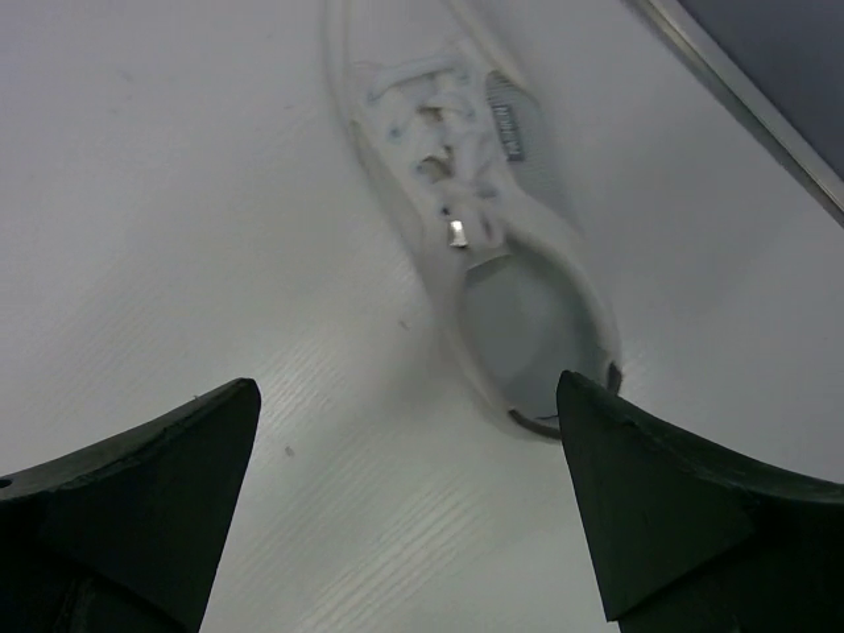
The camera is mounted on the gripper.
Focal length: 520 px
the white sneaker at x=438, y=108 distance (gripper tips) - 124mm
